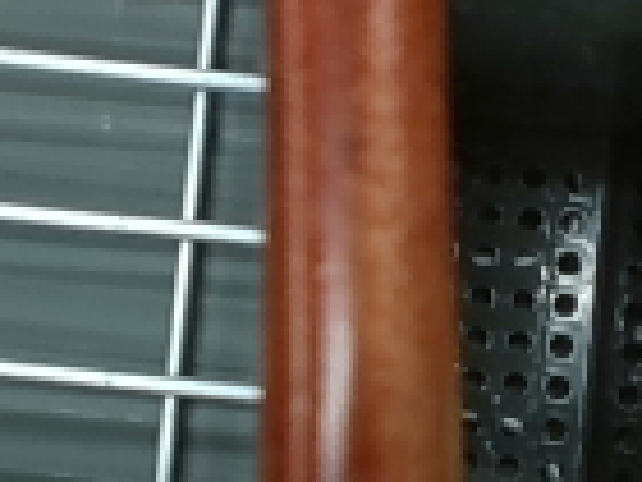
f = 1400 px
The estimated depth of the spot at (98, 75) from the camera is 27.7 cm.
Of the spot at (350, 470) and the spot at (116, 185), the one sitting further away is the spot at (116, 185).
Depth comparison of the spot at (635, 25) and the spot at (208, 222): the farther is the spot at (208, 222).
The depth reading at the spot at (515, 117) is 26.2 cm.
